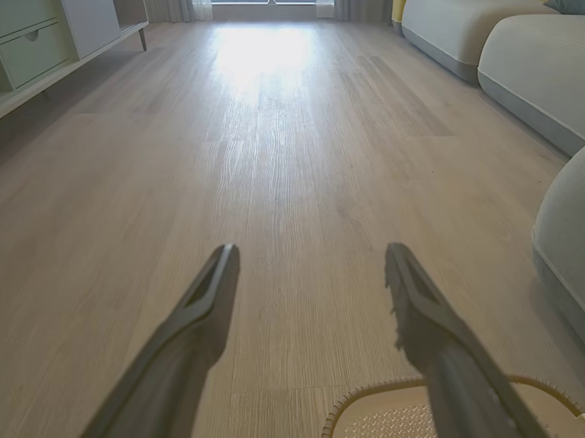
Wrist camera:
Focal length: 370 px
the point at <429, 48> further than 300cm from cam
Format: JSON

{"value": false}

